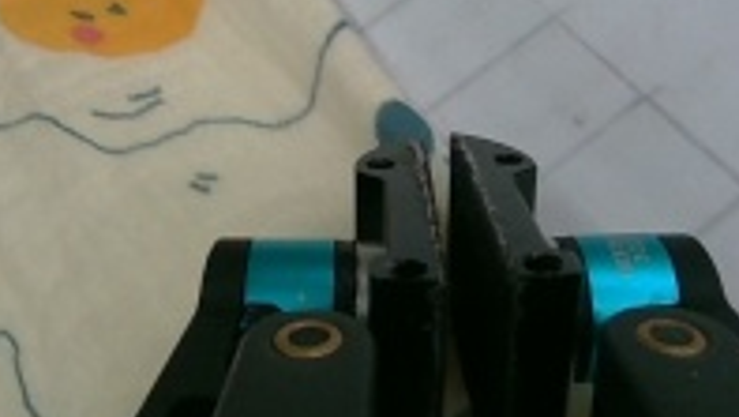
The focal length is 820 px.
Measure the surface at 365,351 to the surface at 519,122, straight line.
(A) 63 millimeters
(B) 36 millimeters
(A)

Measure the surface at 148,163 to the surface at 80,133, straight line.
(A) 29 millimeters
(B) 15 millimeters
(B)

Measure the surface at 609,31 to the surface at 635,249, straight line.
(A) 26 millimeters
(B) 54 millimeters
(B)

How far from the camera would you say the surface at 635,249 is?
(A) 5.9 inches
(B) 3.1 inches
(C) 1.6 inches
(B)

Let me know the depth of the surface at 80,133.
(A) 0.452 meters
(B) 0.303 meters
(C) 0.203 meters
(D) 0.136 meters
(D)

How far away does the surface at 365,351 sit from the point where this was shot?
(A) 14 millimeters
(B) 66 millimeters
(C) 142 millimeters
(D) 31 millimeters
(B)

